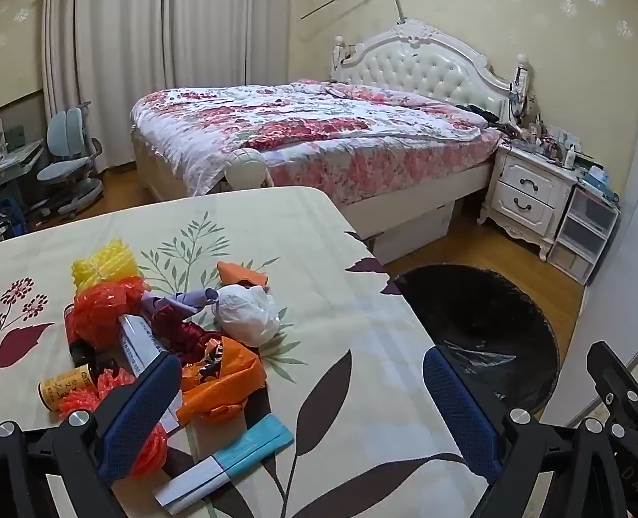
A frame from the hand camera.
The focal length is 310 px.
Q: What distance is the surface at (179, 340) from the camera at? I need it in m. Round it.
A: 0.2 m.
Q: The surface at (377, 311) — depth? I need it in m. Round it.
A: 0.3 m.
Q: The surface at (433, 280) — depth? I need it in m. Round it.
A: 0.4 m.
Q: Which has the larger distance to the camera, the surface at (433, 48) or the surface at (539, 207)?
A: The surface at (433, 48).
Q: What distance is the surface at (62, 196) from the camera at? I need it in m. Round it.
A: 1.8 m.
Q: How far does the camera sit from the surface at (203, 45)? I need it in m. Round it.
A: 2.2 m.
